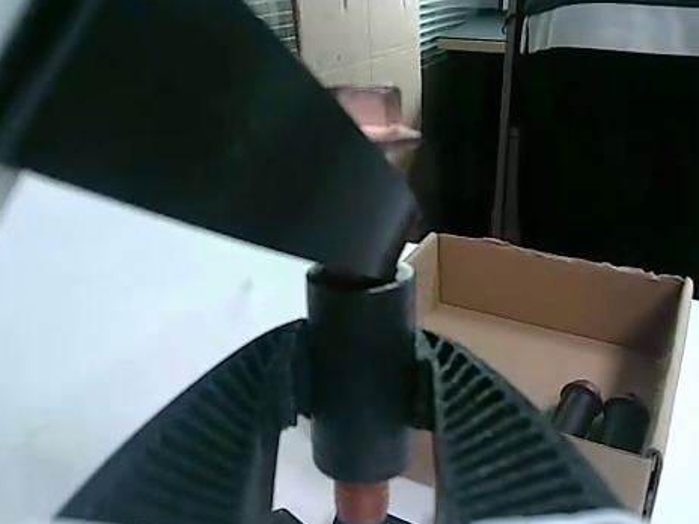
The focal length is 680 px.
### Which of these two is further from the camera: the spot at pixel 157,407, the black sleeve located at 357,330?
Looks like the spot at pixel 157,407.

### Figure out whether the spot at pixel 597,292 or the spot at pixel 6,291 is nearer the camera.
That's the spot at pixel 597,292.

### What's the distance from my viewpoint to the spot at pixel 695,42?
Depth: 67.8 centimeters.

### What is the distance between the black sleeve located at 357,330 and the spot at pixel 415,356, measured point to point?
1.5 centimeters

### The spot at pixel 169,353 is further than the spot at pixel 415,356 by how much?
28.7 centimeters farther.

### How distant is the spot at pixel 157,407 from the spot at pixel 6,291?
I get 20.1 centimeters.

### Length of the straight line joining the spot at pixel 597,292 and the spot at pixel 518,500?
It's about 32.3 centimeters.

